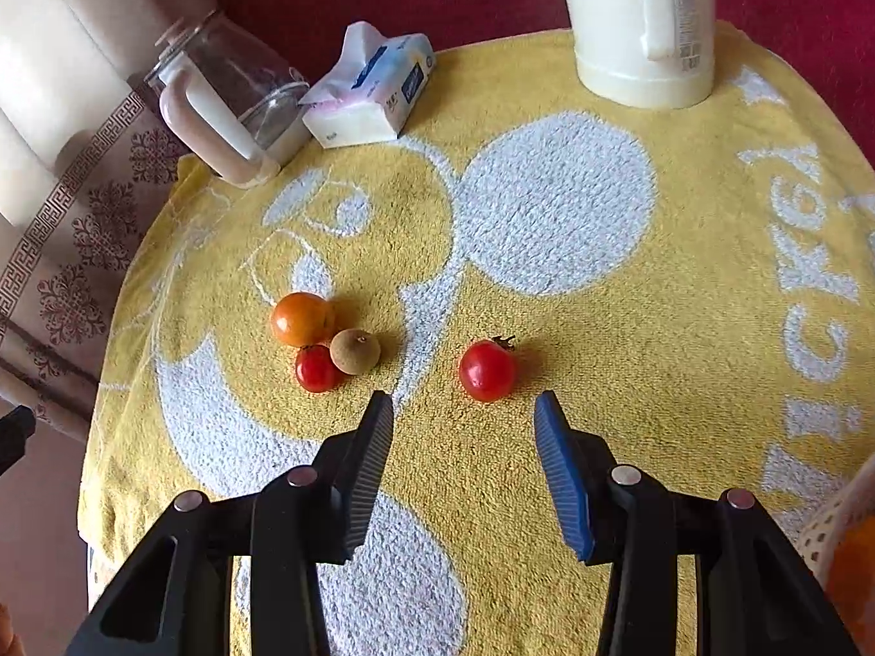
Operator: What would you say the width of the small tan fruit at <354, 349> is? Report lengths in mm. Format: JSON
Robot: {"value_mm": 30}
